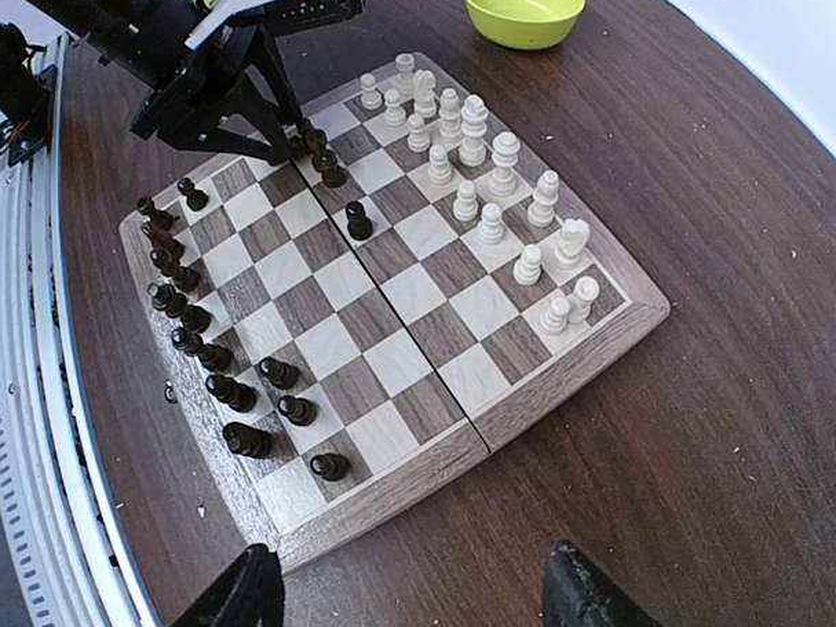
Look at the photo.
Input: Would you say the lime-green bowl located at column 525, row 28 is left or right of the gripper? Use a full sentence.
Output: In this image, the lime-green bowl located at column 525, row 28 sits on the gripper's right.
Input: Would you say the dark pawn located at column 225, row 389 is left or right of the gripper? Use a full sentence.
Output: In this image, the dark pawn located at column 225, row 389 sits on the gripper's left.
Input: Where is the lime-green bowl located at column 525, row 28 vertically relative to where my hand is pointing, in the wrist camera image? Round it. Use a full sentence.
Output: The vertical component of the lime-green bowl located at column 525, row 28's offset from the gripper axis, in the wrist image, is 18 cm up.
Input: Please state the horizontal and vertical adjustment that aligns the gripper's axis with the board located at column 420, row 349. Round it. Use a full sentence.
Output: The alignment correction needed for the board located at column 420, row 349 in the end effector's frame is 1 cm right and 3 cm down.
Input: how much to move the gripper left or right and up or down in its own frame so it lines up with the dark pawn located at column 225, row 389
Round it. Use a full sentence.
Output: To center the dark pawn located at column 225, row 389 on the tool axis, the gripper moves 9 cm left and 4 cm down.
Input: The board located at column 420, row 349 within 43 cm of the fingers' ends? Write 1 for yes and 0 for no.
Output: 1
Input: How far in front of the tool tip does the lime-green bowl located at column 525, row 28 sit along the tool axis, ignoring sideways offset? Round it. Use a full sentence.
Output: The approach-axis offset between the TCP and the lime-green bowl located at column 525, row 28 is 34 cm.
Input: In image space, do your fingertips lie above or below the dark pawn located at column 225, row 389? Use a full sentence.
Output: The fingertips appear below the dark pawn located at column 225, row 389 in the photo.
